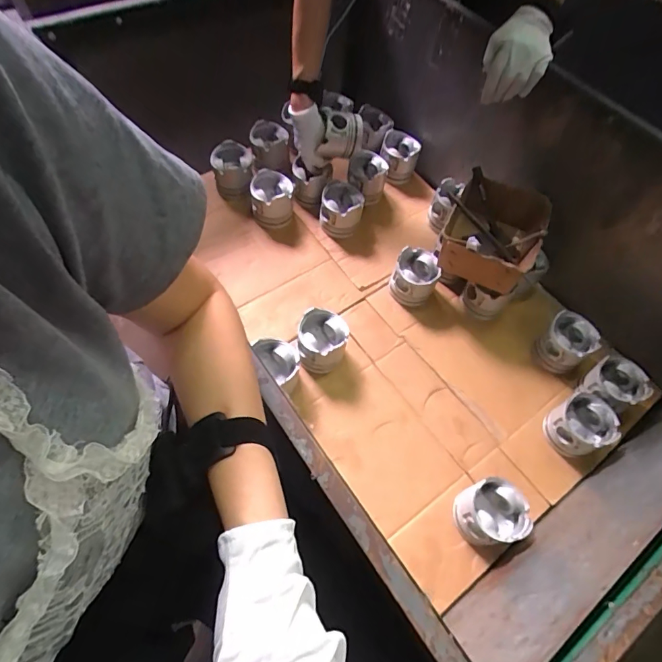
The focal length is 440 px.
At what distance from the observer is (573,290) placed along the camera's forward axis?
3.060 ft

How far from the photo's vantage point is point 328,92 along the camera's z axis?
1.143m

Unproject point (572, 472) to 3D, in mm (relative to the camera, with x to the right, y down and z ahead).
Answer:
(423, 249, 775)

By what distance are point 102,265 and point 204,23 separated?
2.964 feet

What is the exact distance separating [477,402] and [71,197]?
773 millimetres

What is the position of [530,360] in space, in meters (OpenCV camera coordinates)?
(0.399, 0.060, 0.885)

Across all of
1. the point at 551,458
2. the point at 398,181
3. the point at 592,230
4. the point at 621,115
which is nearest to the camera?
the point at 621,115

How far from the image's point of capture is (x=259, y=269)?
950mm

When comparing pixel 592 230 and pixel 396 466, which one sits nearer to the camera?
pixel 396 466

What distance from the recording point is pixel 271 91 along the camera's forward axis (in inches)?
39.71

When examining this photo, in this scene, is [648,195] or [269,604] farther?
[648,195]

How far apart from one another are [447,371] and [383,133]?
2.018ft

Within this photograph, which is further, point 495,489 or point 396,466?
point 396,466

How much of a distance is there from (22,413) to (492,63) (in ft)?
2.815

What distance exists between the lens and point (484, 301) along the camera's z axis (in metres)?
0.882

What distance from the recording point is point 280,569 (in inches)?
10.48

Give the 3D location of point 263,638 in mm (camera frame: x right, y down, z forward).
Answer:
(-36, 167, 240)

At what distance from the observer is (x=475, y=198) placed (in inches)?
35.73

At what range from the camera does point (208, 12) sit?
883 millimetres

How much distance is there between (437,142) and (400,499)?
825 millimetres

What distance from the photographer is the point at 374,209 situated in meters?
1.100

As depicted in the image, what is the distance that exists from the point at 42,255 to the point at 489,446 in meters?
0.773

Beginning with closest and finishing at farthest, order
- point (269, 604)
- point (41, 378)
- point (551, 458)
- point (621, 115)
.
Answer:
point (41, 378) < point (269, 604) < point (621, 115) < point (551, 458)
